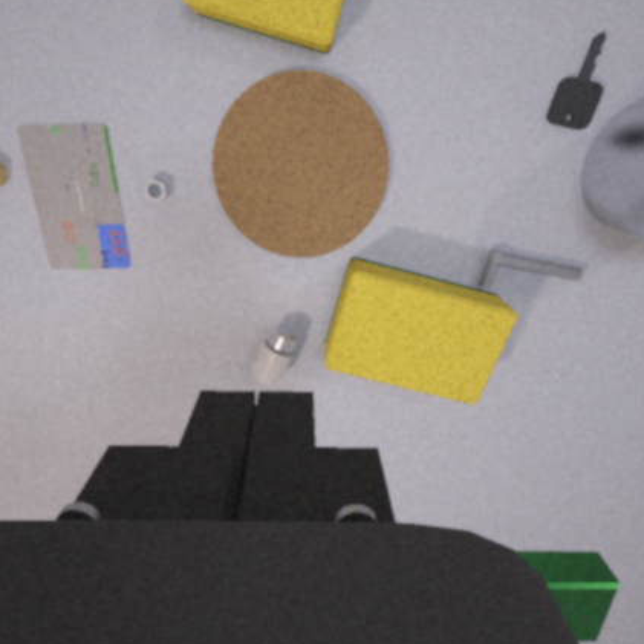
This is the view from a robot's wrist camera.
[INFO] the hex key at 525,265 z-depth: 287 mm
[INFO] distance between the sponge at 416,331 and the nut at 150,193: 179 mm
[INFO] the coaster at 300,164 camera range: 270 mm
